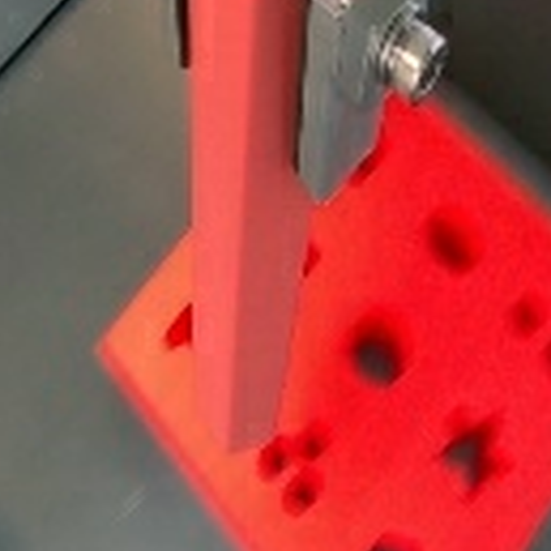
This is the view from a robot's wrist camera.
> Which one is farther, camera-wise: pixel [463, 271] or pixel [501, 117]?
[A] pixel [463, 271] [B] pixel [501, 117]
B
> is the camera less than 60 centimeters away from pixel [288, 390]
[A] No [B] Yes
B
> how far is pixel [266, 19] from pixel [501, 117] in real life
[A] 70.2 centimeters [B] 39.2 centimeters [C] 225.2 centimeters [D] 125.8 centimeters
B
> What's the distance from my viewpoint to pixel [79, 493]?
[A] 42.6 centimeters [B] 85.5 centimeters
A
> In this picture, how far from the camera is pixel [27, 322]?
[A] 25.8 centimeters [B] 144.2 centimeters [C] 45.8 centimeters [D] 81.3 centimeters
C
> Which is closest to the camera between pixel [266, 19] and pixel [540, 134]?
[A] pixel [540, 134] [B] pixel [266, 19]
B
